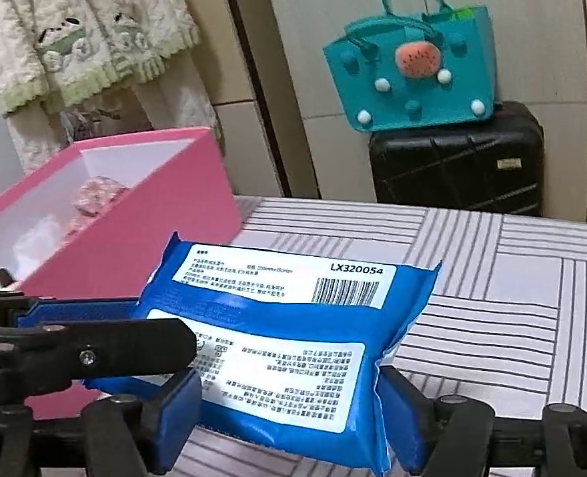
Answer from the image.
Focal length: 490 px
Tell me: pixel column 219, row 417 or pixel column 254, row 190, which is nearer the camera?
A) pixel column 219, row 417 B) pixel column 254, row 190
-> A
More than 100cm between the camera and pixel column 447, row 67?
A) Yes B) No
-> B
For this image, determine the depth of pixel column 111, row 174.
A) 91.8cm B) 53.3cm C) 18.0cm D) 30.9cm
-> B
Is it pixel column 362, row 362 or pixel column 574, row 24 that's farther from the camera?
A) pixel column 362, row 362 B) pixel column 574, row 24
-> B
